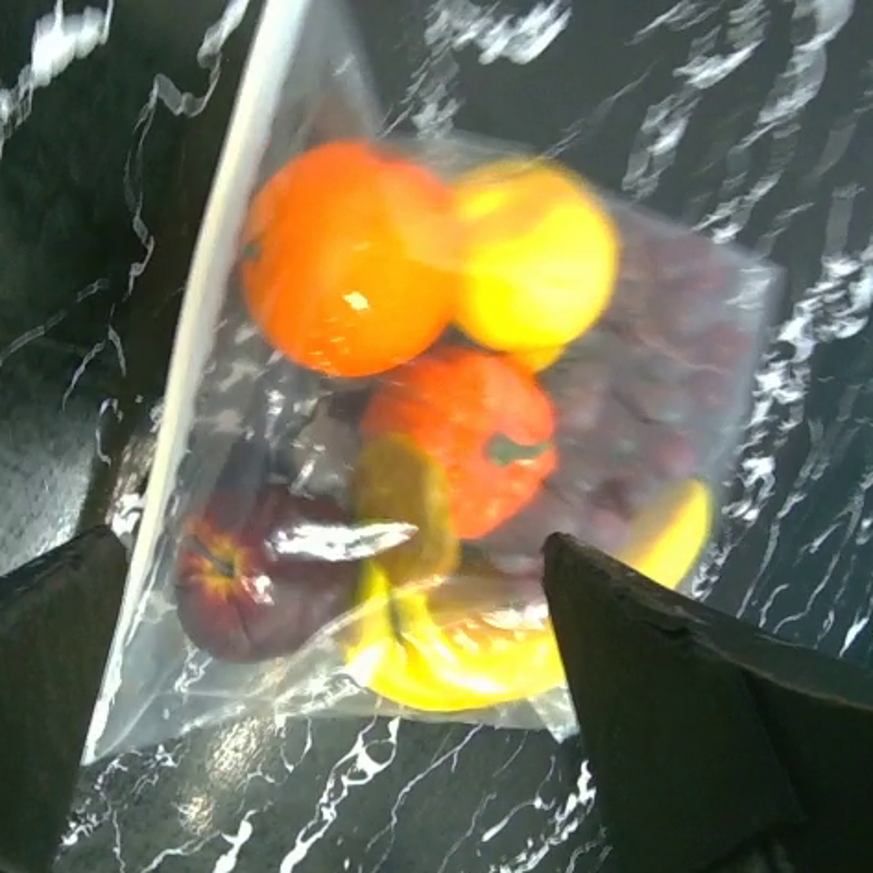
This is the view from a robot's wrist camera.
With y measured downward from the top of the image, whose center has the lower y number, the red fruit @ column 261, row 585 or the orange fruit @ column 351, row 239?
1) the red fruit
2) the orange fruit
2)

If the image is read out row by row starting from the top, is the orange fruit @ column 351, row 239 reached after the red fruit @ column 261, row 585?
1) no
2) yes
1)

